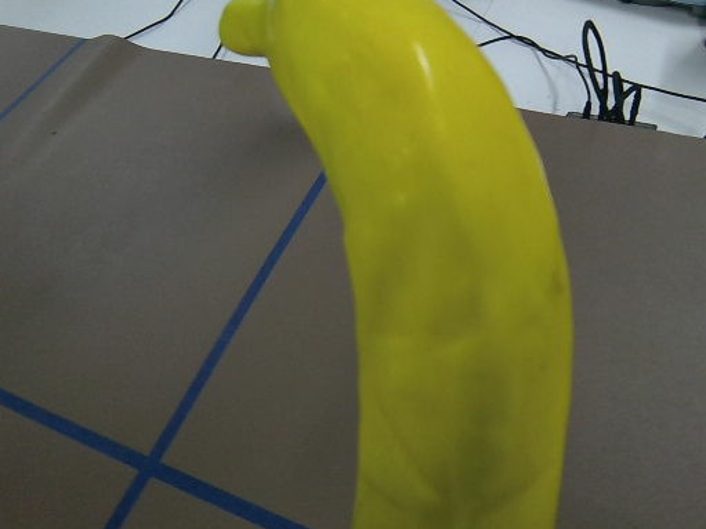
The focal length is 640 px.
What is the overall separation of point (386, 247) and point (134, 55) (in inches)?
27.51

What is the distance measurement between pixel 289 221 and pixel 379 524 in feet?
1.379

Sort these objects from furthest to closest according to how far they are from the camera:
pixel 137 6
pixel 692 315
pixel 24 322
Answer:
pixel 137 6
pixel 24 322
pixel 692 315

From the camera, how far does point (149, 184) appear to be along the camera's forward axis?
0.590m

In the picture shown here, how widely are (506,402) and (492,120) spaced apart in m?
0.050

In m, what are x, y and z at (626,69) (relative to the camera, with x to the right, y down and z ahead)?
(0.318, -0.226, 0.721)

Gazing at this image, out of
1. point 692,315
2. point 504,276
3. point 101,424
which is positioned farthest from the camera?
point 101,424

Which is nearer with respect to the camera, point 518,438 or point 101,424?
point 518,438

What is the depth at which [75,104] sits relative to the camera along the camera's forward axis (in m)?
0.687

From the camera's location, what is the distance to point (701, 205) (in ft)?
1.542

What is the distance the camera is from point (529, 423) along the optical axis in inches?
4.51

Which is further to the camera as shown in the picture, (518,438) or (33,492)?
(33,492)

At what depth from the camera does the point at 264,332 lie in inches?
18.62

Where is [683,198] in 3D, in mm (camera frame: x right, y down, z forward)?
(252, -51, 476)

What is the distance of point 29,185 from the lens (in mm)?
617

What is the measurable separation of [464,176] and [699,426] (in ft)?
1.142

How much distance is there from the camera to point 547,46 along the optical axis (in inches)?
30.38

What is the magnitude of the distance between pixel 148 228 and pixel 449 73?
48.4cm

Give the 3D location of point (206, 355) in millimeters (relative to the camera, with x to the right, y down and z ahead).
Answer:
(-106, 66, 469)

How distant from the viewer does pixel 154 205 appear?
0.573 m

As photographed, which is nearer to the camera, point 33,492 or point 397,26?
point 397,26

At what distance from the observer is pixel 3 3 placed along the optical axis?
3.503ft

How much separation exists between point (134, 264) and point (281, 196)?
13.3 centimetres
